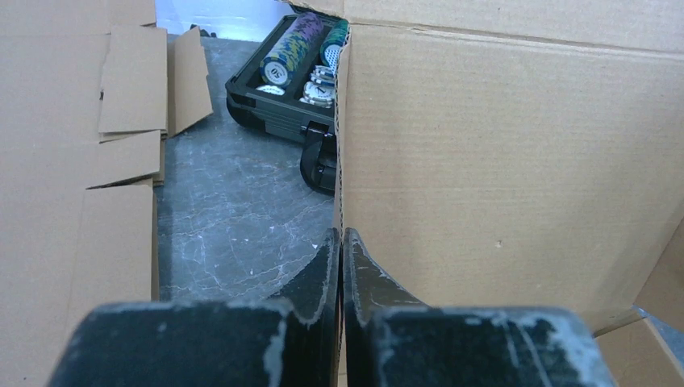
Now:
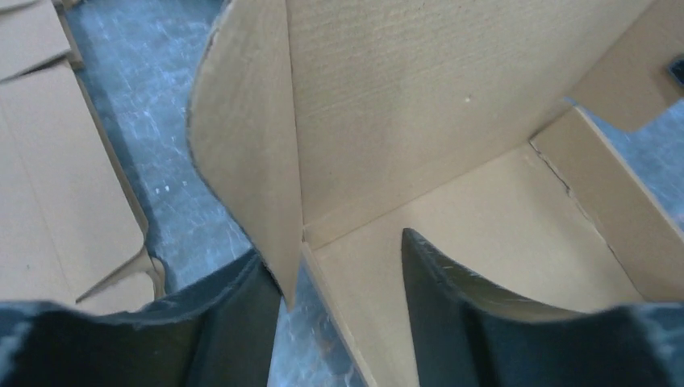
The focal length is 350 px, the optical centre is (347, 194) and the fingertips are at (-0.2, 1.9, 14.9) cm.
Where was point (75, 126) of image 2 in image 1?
[133, 240]
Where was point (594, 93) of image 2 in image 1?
[663, 300]
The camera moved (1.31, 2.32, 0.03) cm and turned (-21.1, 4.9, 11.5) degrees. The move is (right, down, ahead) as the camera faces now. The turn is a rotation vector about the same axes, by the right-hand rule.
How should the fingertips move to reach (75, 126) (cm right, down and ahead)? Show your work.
In image 1: (133, 240)
Lens distortion: small
With the camera's turn undone = (133, 240) rotated by (21.1, -4.9, -11.5) degrees = (92, 157)
Shift in y = 157 - 126 = 31 px
Pixels from centre = 157 - 194 = -37 px
Depth = (focal length * move down - pixels from centre * move ahead) / shift = (350 * 2.32 - (-37) * 0.03) / 31 = (812 - (-1.11)) / 31 = 813.11 / 31 = 26.2 cm
Right of the camera ~ -20.7 cm
Down from the camera ~ -5.1 cm
From the fingertips = (right, down, depth) - fingertips = (-20.7, -5.1, 26.2) - (-0.2, 1.9, 14.9) = (-20.5, -7.0, 11.3) cm
If I closed now, would that point be between the fingertips? no
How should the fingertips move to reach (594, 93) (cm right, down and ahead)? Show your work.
In image 1: (663, 300)
Lens distortion: small
With the camera's turn undone = (663, 300) rotated by (21.1, -4.9, -11.5) degrees = (611, 109)
Shift in x = 611 - 594 = 17 px
Pixels from centre = 611 - 347 = 264 px
Depth = (focal length * move right - pixels from centre * move ahead) / shift = (350 * 1.31 - 264 * 0.03) / 17 = (458.5 - 7.92) / 17 = 450.58 / 17 = 26.5 cm
Right of the camera ~ 19.0 cm
Down from the camera ~ -7.8 cm
From the fingertips = (right, down, depth) - fingertips = (19.0, -7.8, 26.5) - (-0.2, 1.9, 14.9) = (19.2, -9.7, 11.6) cm
If I closed now, would that point be between the fingertips? no
